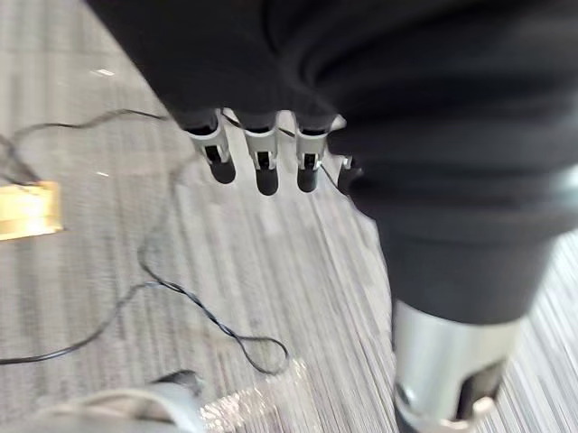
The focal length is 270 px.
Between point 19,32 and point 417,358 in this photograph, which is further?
point 19,32

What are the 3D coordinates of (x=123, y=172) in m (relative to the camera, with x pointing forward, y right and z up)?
(0.620, -0.394, 0.119)

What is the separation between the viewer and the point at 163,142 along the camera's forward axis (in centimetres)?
67.9

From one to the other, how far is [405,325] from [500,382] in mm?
33

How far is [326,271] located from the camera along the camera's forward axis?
0.70 m

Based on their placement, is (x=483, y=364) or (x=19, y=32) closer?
(x=483, y=364)

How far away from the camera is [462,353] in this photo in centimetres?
7.8

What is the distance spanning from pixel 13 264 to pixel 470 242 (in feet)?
2.32

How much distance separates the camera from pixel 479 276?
62 millimetres

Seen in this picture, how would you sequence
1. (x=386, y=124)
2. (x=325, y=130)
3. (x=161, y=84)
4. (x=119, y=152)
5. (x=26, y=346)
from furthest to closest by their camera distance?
(x=119, y=152)
(x=26, y=346)
(x=325, y=130)
(x=161, y=84)
(x=386, y=124)

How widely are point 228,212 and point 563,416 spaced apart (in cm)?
117.3

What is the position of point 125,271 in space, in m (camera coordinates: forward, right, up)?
(0.548, -0.345, -0.094)

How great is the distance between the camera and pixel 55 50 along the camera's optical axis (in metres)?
0.67

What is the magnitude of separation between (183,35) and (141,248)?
0.61 m

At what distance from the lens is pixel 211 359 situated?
1.790ft

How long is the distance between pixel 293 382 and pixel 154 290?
350 mm

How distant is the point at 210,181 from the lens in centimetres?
68.5

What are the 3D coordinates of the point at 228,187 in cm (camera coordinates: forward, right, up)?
(69.5, -17.5, 9.7)

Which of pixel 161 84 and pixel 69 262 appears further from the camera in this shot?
pixel 69 262

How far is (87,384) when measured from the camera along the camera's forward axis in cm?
46.5

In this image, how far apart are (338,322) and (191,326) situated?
33.5 centimetres

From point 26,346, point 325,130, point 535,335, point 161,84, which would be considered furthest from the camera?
point 535,335

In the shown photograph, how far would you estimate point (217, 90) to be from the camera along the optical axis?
0.07 meters
